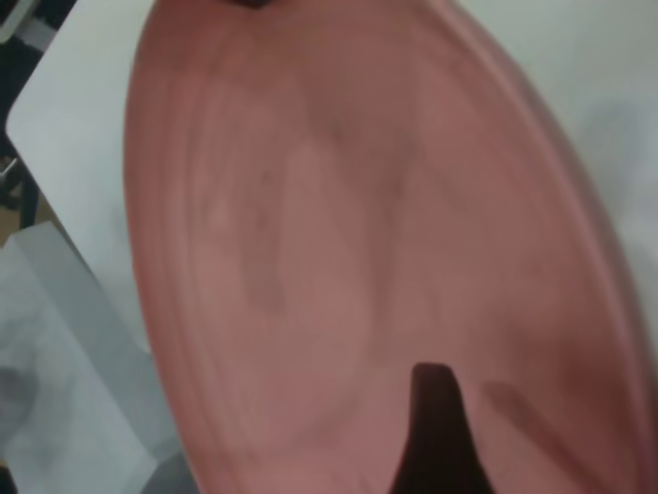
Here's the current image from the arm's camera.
| depth to pixel x=108, y=271 (cm) | 49.7 |
| 3D dist pixel x=86, y=323 to pixel x=50, y=396 (cm) | 14.3 |
| pixel x=86, y=323 to pixel x=582, y=28 depth separation (cm) | 87.1 |
| extra depth of pixel x=100, y=479 over pixel x=632, y=138 (cm) | 72.6 |
| range to pixel x=32, y=303 (cm) | 126.3 |
| camera-to-pixel x=50, y=396 distance (cm) | 114.3 |
